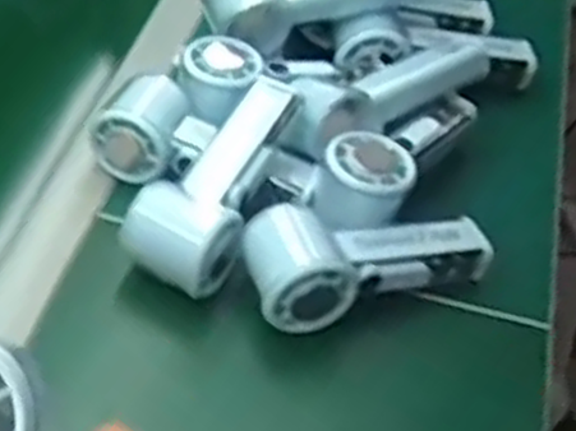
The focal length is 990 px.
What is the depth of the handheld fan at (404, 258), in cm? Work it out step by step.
Opposite edges: (258, 302), (483, 233)
Real size ≈ 14.2 cm
Size in pixels = √((483 − 258)² + (302 − 233)²) = 235 px
Distance from the camera = focal length × real size ÷ size in pixels = 990 × 14.2 ÷ 235 = 59.8 cm
